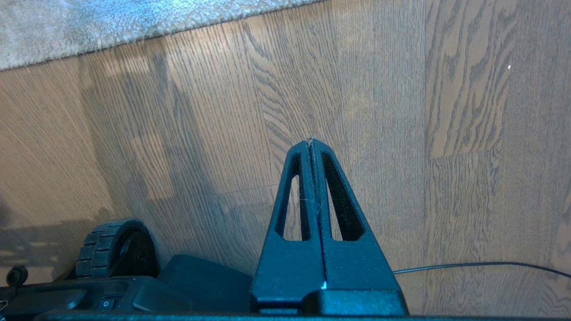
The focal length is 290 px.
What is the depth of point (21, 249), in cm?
58.4
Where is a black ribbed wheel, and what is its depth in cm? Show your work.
Pixel: (117, 250)
Edges: (80, 249), (153, 247)
Apparent size = √((153 - 80)² + (249 - 247)²) = 73 px
Actual size ≈ 12.3 cm
Distance from the camera = focal length × actual size / apparent size = 290 × 12.3 / 73 = 48.9 cm
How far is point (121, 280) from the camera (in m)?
0.377
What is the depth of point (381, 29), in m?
0.400
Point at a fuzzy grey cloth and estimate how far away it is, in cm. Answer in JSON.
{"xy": [52, 29], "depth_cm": 39.8}
